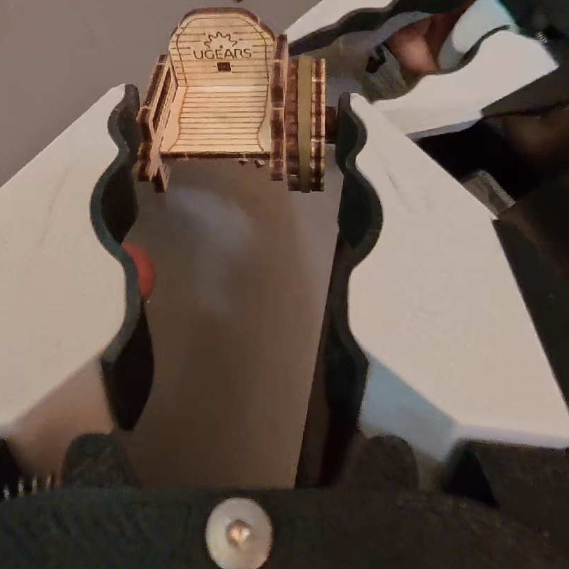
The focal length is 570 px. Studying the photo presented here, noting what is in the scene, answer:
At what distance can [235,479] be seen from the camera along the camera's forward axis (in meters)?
0.176

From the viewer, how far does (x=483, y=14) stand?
241 mm

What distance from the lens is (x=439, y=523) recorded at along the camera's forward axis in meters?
0.059

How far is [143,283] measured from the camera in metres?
0.168

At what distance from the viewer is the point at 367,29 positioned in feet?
0.734

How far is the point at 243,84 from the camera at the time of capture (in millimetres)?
129

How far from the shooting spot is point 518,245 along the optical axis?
0.093 meters
